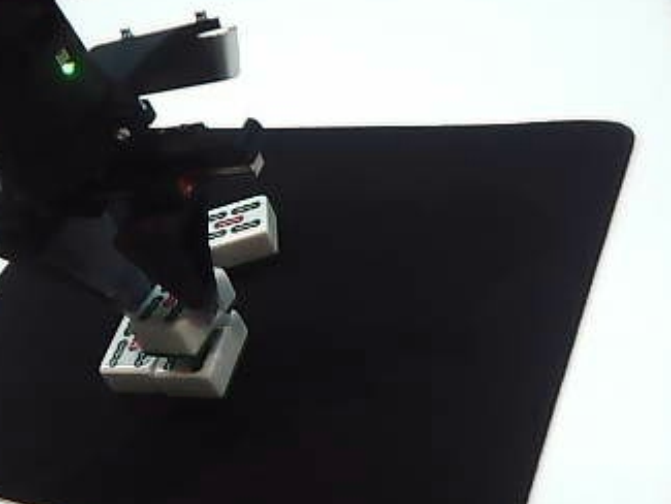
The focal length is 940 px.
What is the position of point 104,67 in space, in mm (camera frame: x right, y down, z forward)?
(-97, -77, 391)

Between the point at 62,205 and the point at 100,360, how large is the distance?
0.147 m

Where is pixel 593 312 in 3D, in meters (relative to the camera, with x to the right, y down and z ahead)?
(0.117, 0.028, 0.433)

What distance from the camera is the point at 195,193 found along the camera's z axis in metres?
0.392

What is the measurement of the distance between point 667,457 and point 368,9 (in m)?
0.428

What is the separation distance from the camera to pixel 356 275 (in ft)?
1.627

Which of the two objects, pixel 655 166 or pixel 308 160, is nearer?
pixel 655 166

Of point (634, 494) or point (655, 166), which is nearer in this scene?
point (634, 494)

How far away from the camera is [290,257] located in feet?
1.716

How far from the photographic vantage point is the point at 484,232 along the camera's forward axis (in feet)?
1.609

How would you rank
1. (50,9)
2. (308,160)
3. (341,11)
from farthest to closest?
(341,11), (308,160), (50,9)

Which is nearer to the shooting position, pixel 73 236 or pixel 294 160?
pixel 73 236

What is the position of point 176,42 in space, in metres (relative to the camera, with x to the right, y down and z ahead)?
(-0.072, -0.095, 0.426)

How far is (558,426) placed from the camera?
0.396 m

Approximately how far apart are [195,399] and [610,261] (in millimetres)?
212

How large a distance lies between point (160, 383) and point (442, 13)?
13.57 inches

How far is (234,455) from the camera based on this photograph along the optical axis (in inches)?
17.10

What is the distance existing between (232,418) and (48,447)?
0.104m

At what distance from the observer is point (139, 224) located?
390mm

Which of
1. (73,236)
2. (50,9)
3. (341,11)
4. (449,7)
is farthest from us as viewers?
(341,11)

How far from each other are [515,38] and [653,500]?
34.0 cm

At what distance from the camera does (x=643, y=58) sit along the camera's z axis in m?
0.555

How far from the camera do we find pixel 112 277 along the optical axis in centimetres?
42.9
